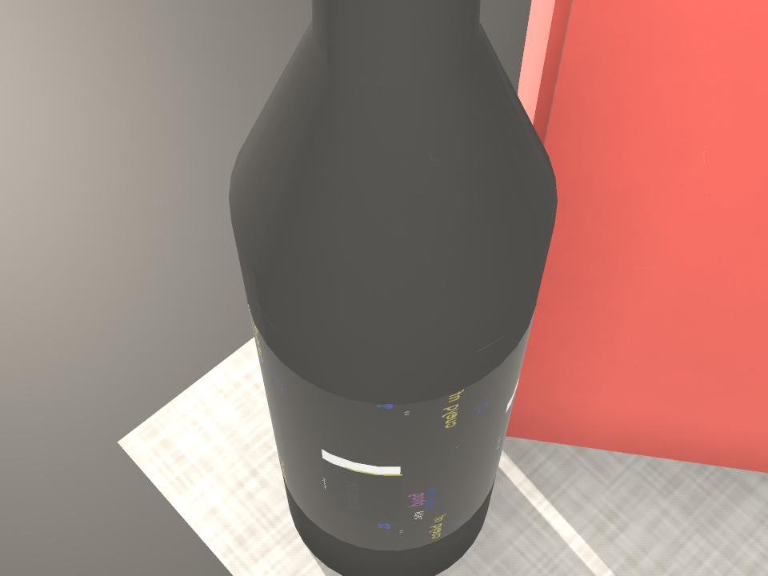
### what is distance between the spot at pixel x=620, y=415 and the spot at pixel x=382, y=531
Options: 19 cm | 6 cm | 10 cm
10 cm

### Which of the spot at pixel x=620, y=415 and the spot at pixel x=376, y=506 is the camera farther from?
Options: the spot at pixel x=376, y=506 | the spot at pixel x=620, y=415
the spot at pixel x=620, y=415

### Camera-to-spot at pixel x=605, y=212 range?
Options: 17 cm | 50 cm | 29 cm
29 cm

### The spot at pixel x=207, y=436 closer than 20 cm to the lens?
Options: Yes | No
No

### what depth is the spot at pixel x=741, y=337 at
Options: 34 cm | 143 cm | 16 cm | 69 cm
34 cm

